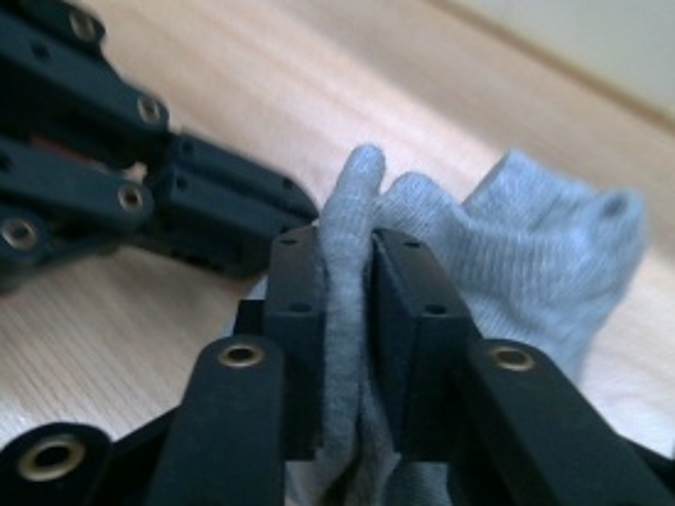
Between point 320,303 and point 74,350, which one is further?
point 74,350

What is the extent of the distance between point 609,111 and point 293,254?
0.133 meters

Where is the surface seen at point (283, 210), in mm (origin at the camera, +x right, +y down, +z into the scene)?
(-13, -11, 131)

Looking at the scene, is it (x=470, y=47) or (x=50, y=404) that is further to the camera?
(x=470, y=47)

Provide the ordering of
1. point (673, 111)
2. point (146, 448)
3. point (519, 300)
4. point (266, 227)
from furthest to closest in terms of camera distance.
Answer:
1. point (673, 111)
2. point (266, 227)
3. point (519, 300)
4. point (146, 448)

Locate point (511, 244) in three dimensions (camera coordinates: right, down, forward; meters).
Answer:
(0.029, -0.001, 0.093)

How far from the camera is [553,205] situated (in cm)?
9.8

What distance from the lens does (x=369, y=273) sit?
0.302 ft

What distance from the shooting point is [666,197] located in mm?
157

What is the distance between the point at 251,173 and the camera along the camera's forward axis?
0.125 meters

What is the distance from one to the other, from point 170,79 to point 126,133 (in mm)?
73

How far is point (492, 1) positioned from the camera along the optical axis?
7.02 inches

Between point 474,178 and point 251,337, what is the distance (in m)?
0.111

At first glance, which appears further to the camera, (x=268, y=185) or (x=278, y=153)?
(x=278, y=153)

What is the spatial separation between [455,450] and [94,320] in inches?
4.11

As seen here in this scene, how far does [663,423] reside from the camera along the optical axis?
0.127 metres

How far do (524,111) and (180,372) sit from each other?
130 millimetres

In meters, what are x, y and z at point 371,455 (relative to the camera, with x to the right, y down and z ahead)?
(0.005, 0.031, 0.083)

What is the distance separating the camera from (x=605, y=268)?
0.093 m

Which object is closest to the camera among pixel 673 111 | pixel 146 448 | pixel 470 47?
pixel 146 448

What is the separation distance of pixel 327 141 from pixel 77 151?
7.6cm

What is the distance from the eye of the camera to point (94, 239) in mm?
101

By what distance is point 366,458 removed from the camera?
84mm
